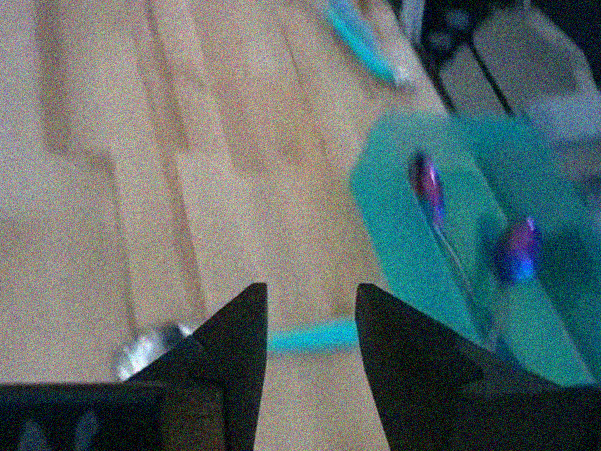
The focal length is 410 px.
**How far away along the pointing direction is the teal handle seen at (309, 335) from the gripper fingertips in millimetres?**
approx. 131 mm

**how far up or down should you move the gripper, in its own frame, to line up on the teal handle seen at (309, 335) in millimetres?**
down 101 mm

